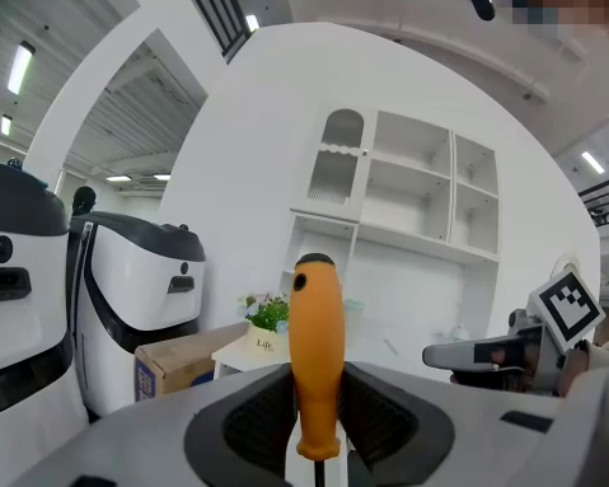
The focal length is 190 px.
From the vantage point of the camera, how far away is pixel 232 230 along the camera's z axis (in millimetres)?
1129

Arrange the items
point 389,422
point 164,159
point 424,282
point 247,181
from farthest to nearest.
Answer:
point 164,159
point 247,181
point 424,282
point 389,422

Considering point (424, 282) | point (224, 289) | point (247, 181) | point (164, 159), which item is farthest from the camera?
point (164, 159)

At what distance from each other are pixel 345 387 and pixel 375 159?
926mm

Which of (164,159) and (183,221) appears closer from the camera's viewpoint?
(183,221)

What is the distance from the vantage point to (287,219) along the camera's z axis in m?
1.076

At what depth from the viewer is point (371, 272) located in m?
0.950

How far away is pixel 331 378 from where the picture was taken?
8.3 cm

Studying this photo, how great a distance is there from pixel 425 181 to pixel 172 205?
161.4 cm

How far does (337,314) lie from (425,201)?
3.737 feet

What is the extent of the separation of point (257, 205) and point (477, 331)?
4.405 feet

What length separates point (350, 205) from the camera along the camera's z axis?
0.778 meters

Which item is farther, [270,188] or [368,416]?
[270,188]

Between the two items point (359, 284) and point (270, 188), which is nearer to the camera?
point (359, 284)

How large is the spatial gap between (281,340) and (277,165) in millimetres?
1014

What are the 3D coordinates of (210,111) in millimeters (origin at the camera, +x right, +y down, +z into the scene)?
(-804, -1147, 1435)

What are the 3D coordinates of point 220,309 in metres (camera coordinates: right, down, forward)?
(-0.497, 0.377, 1.038)

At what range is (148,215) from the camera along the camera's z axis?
3.638 m

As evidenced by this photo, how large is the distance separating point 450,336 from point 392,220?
66.7 centimetres

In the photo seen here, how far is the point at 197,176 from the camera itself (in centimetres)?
128.4

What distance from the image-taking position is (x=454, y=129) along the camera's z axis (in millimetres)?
1022

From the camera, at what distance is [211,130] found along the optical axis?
1367 millimetres

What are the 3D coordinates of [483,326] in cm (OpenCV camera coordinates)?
(81.3, 35.1, 61.1)
